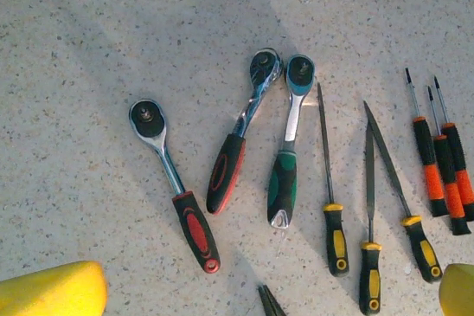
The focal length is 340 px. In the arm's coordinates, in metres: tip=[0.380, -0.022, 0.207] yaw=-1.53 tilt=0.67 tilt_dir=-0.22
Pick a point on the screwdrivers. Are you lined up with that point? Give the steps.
Screwdrivers: pixel (444, 166)
Spot straight below the gripper: (225, 237)
Error right in the picture ≈ 0.203 m
Error up in the picture ≈ 0.063 m
Picture right, in the arm's axes = (cos(yaw), sin(yaw)) = (cos(-1.53), sin(-1.53)) = (0.041, -0.999)
Picture up, in the arm's axes = (-sin(yaw), cos(yaw)) = (0.999, 0.041)
Move = error right × picture right + error up × picture up = 0.203 × (0.041, -0.999) + 0.063 × (0.999, 0.041) = (0.071, -0.200) m
Target = tip + move = (0.380, -0.022) + (0.071, -0.200) = (0.451, -0.222) m
Distance to move = √(0.071² + (-0.200)²) = 0.212 m
Lined up (within 0.02 m)? 0.212 ≥ 0.02, so no
